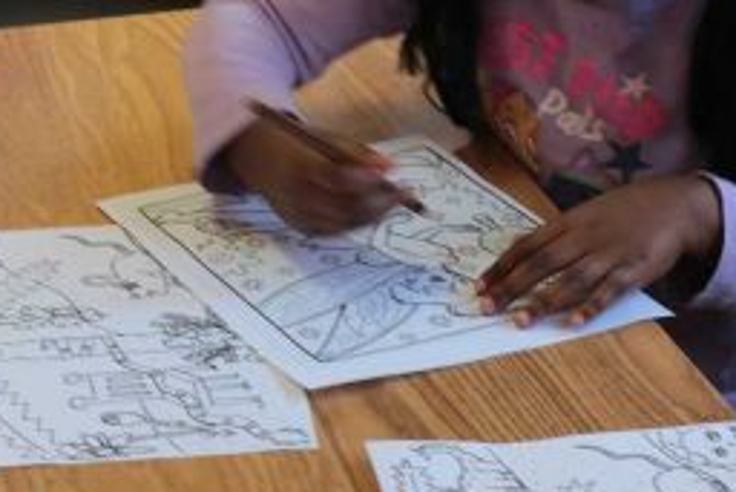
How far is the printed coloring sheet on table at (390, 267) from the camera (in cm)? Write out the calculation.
Endpoints: (102, 206), (664, 313)
Actual size ≈ 34.0 cm
Size in pixels = √((664 - 102)² + (313 - 206)²) = 572 px
Focal length ≈ 2070 px
Depth = focal length × actual size / size in pixels = 2070 × 34.0 / 572 = 123.0 cm
